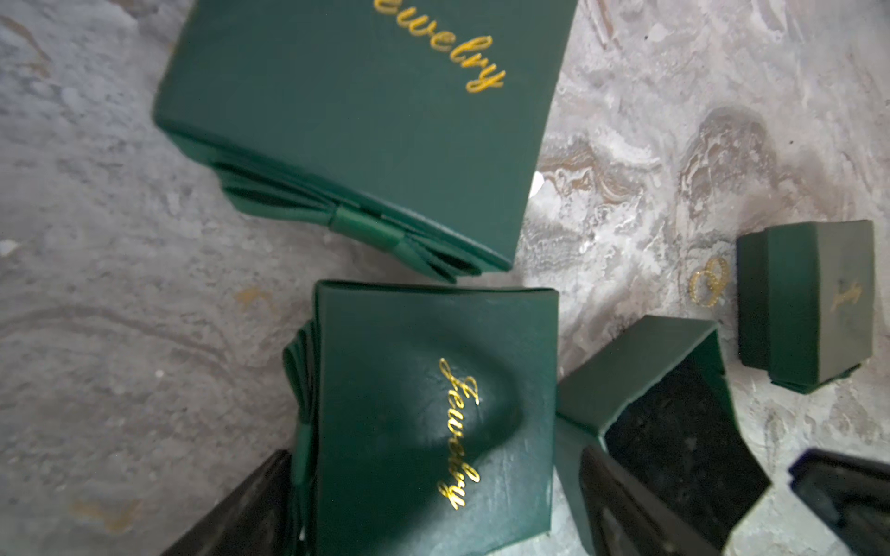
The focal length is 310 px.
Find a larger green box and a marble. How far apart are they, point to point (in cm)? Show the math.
Larger green box: pixel (363, 116), depth ≈ 6.7 cm
Marble: pixel (718, 128), depth ≈ 18.7 cm
Difference in the image plane ≈ 19.3 cm
Depth difference = 18.7 − 6.7 = 12.0 cm
Straight-line distance = √(difference in the image plane² + depth difference²) = √(19.3² + 12.0²) = 22.7 cm
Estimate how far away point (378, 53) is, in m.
0.068
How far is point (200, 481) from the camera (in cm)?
8.8
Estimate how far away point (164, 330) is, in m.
0.084
